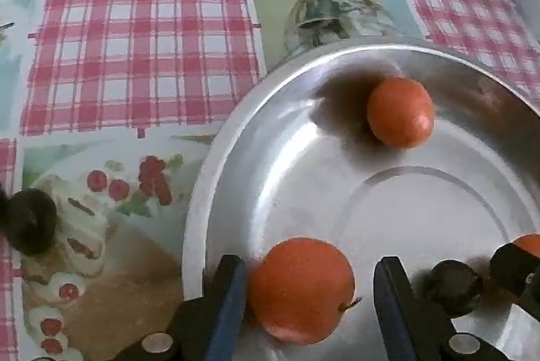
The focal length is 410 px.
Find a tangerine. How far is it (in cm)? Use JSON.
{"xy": [300, 292], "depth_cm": 12.6}
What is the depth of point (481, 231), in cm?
20.5
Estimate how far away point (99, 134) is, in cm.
16.7
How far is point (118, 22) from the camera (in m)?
0.194
